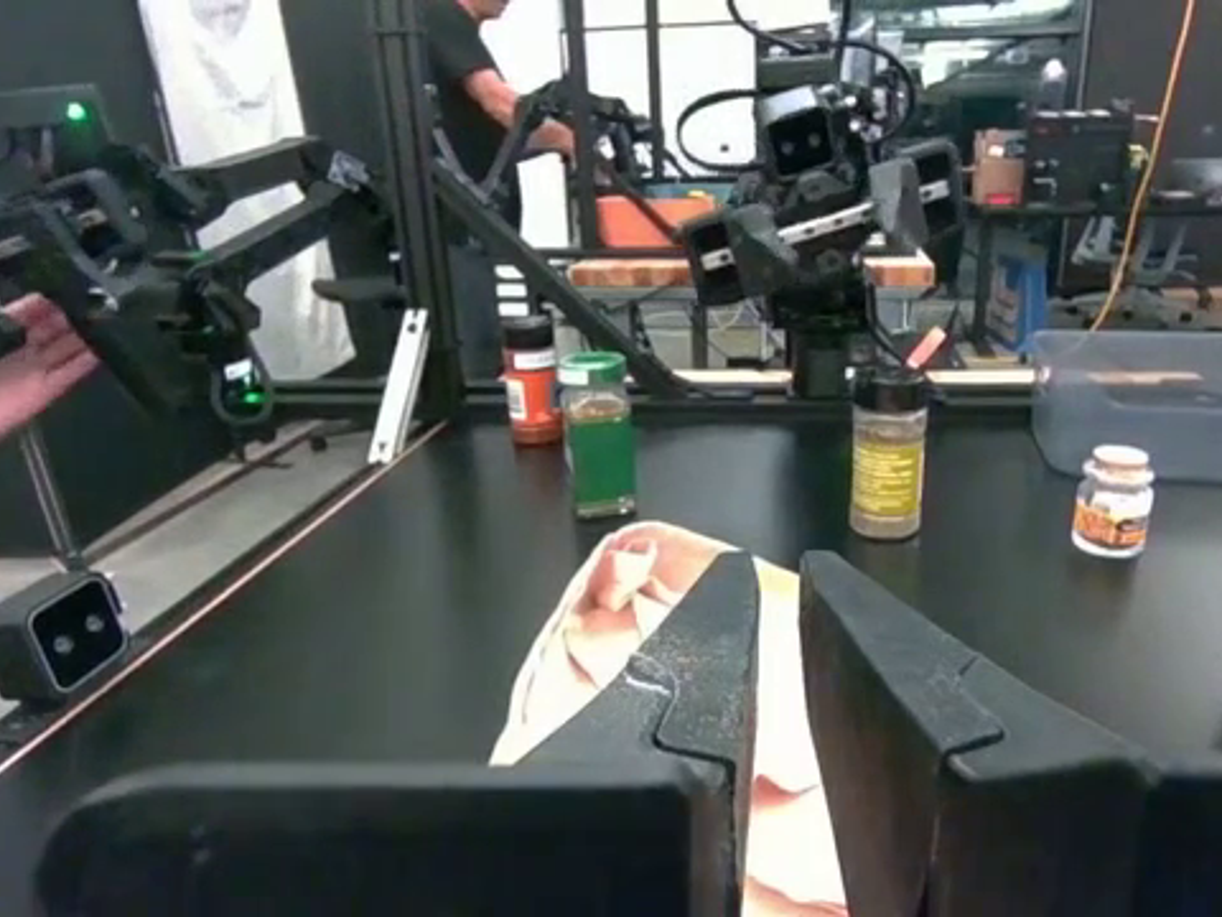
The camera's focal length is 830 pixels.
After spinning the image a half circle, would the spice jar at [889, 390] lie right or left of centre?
left
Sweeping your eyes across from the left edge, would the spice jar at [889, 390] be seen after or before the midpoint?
after
